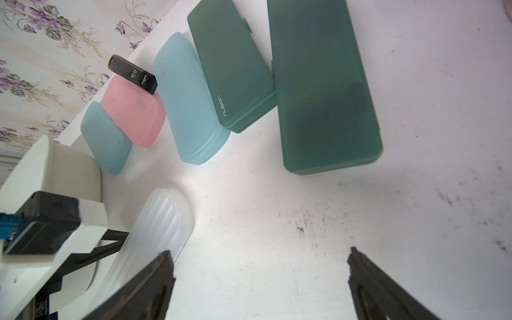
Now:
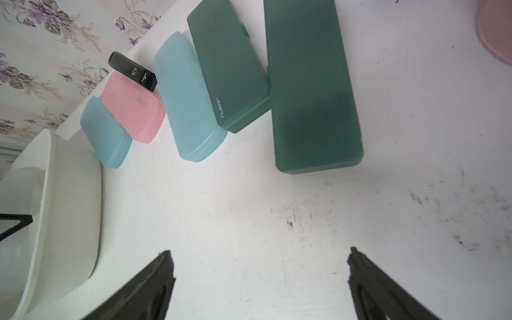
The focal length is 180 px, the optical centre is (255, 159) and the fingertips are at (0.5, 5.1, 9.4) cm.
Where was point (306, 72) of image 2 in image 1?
[314, 64]
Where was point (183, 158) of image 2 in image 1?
[184, 161]
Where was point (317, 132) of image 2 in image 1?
[328, 128]
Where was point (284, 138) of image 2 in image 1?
[292, 135]
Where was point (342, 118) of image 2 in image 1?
[356, 111]
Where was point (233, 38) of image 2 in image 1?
[234, 34]
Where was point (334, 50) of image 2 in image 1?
[344, 39]
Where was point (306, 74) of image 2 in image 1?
[315, 66]
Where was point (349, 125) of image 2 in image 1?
[364, 118]
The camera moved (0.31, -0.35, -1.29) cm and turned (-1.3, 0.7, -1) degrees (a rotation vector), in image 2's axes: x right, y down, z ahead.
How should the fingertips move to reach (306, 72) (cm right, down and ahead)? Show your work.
Same point in image 1: (314, 64)
Lens distortion: small
Corrected for the turn = (314, 64) rotated by (1.3, -0.7, 1) degrees = (314, 60)
Disparity in y = 60 - 72 = -12 px
Pixels from centre = 60 - 159 = -99 px
Depth = (focal length * move down - pixels from centre * move ahead) / disparity = (180 * (-0.35) - (-99) * (-1.29)) / (-12) = (-63 - 127.71) / (-12) = -190.71 / (-12) = 15.9 cm
Right of the camera ~ 4.5 cm
Down from the camera ~ -7.1 cm
From the fingertips = (right, down, depth) - fingertips = (4.5, -7.1, 15.9) - (0.5, 5.1, 9.4) = (4.0, -12.2, 6.5) cm
Would the fingertips close on that exact spot? no
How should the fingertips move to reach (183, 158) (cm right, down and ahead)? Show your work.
Same point in image 1: (184, 161)
Lens distortion: small
Corrected for the turn = (184, 161) rotated by (1.3, -0.7, 1) degrees = (181, 156)
Disparity in x = 181 - 183 = -2 px, too small to triangulate
Depth by eye ~ 22.7 cm
Right of the camera = (x - centre x) * depth / focal length = (183 - 255) * 22.7 / 180 = -9.1 cm
Down from the camera = (y - centre y) * depth / focal length = (158 - 159) * 22.7 / 180 = -0.1 cm
From the fingertips = (right, down, depth) - fingertips = (-9.1, -0.1, 22.7) - (0.5, 5.1, 9.4) = (-9.6, -5.2, 13.3) cm
Would the fingertips close on that exact spot? no
